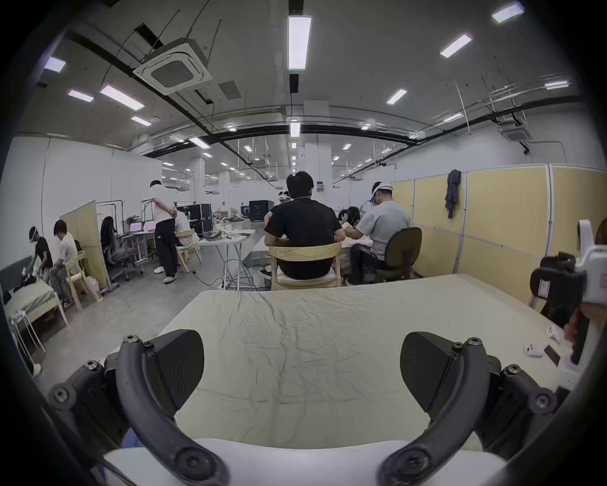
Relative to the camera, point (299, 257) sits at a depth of 116cm.
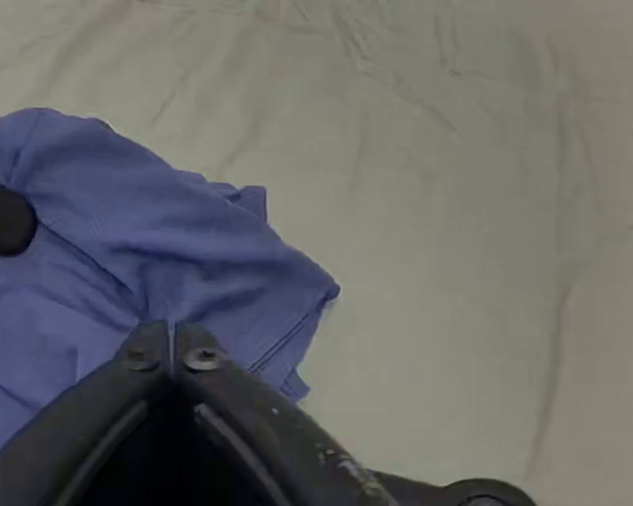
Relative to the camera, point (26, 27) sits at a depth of 37cm.
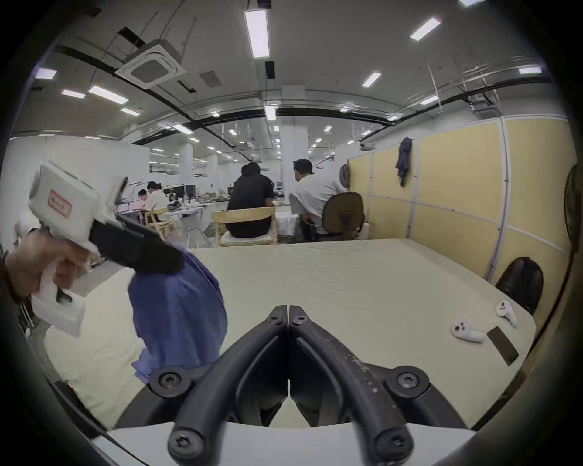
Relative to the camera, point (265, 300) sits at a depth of 57cm.
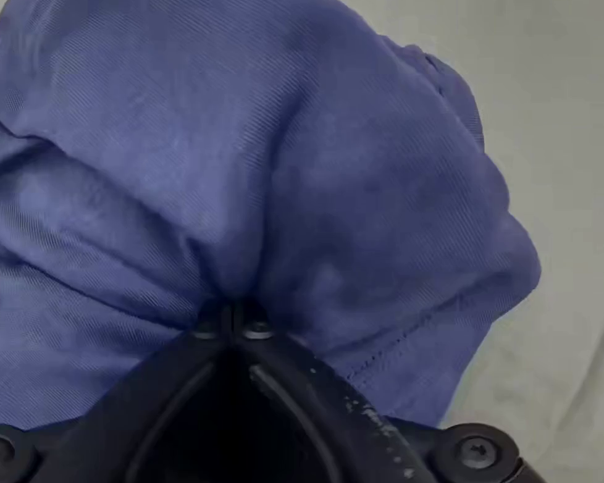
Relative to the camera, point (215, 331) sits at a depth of 9cm.
